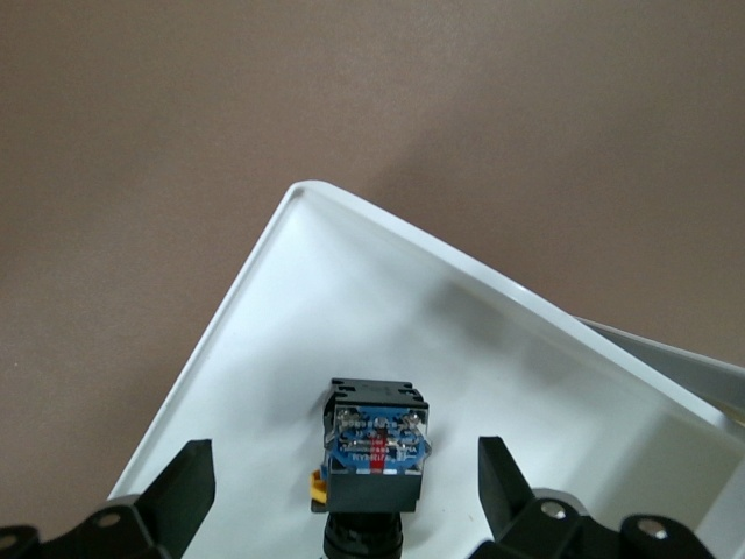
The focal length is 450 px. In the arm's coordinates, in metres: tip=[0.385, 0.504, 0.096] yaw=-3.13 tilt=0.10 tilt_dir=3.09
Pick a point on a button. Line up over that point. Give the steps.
Button: pixel (375, 450)
Spot straight below the gripper: (345, 445)
Error right in the picture ≈ 0.009 m
Error up in the picture ≈ 0.005 m
Picture right, in the arm's axes = (cos(yaw), sin(yaw)) = (cos(-3.13), sin(-3.13)) = (-1.000, -0.012)
Picture up, in the arm's axes = (-sin(yaw), cos(yaw)) = (0.012, -1.000)
Move = error right × picture right + error up × picture up = 0.009 × (-1.000, -0.012) + 0.005 × (0.012, -1.000) = (-0.009, -0.005) m
New position = tip + move = (0.385, 0.504) + (-0.009, -0.005) = (0.376, 0.499) m
Distance to move = √((-0.009)² + (-0.005)²) = 0.010 m
Lined up to begin with (within 0.02 m)? 0.010 < 0.02, so yes
